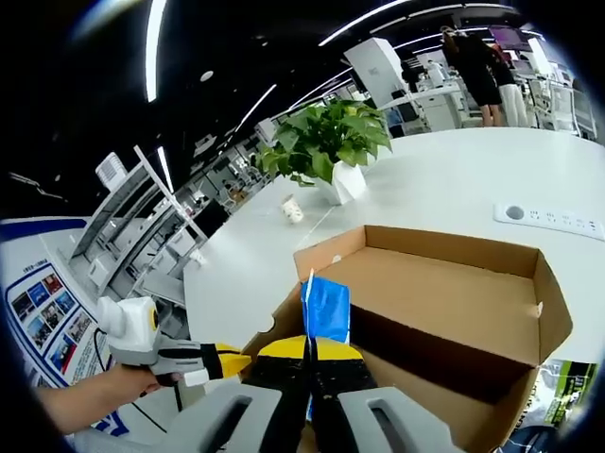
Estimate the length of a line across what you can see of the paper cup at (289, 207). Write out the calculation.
Real size ≈ 8.6 cm
Endpoints: (284, 199), (298, 220)
Size in pixels = √((298 − 284)² + (220 − 199)²) = 25 px
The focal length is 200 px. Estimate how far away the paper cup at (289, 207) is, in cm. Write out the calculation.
Depth = focal length × real size / size in pixels = 200 × 8.6 / 25 = 68.8 cm
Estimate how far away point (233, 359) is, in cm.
20.4
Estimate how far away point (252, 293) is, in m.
0.495
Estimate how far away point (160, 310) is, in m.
2.060
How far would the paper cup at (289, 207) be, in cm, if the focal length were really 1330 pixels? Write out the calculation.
Depth = focal length × real size / size in pixels = 1330 × 8.6 / 25 = 457.5 cm
